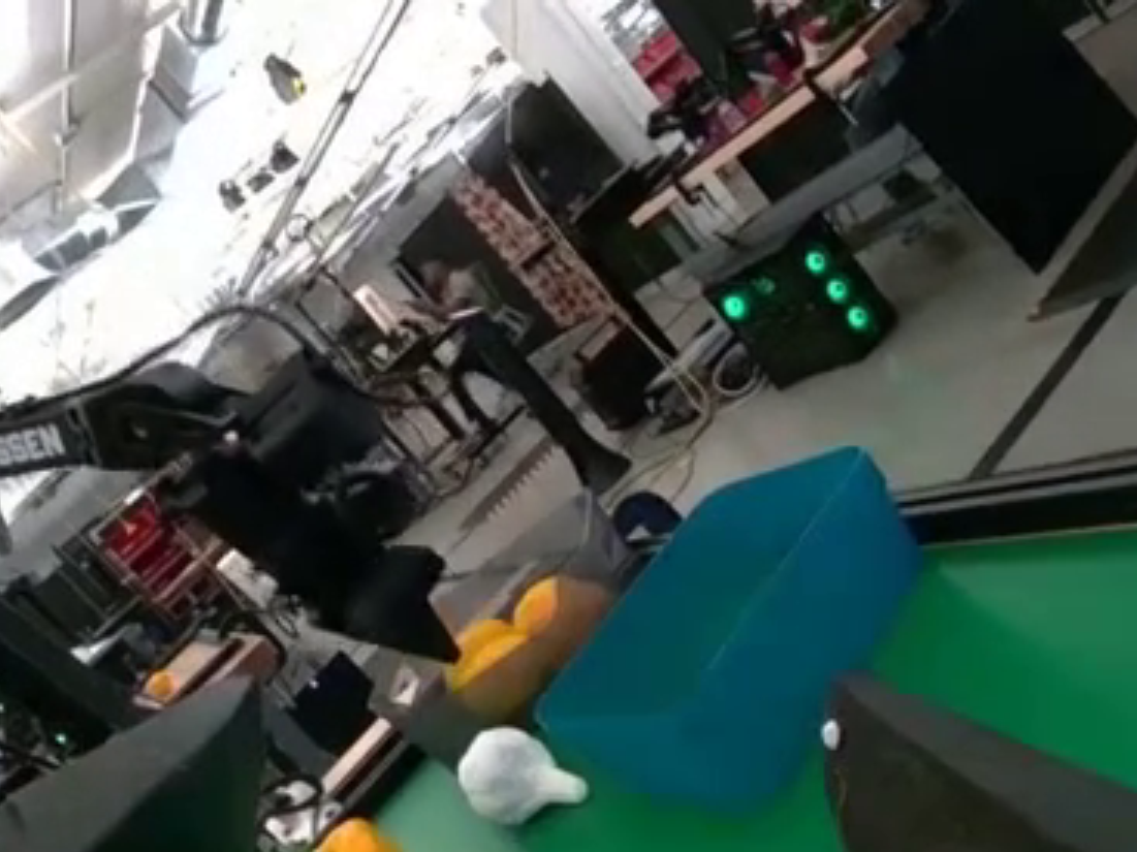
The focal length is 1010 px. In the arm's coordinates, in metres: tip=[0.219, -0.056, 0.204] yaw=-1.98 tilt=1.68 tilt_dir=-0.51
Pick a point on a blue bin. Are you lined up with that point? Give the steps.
Blue bin: at (748, 633)
Spot straight below the gripper: below the image
Error right in the image ~ 0.030 m
Error up in the image ~ 0.311 m
Image right, in the arm's axes = (cos(yaw), sin(yaw)) = (cos(-1.98), sin(-1.98)) = (-0.398, -0.917)
Image up, in the arm's axes = (-sin(yaw), cos(yaw)) = (0.917, -0.398)
Move = error right * image right + error up * image up = 0.030 * (-0.398, -0.917) + 0.311 * (0.917, -0.398) = (0.273, -0.151) m
Target = tip + move = (0.219, -0.056) + (0.273, -0.151) = (0.492, -0.207) m
Distance to move = sqrt(0.273**2 + (-0.151)**2) = 0.312 m
Lined up (within 0.02 m)? 0.312 >= 0.02, so no
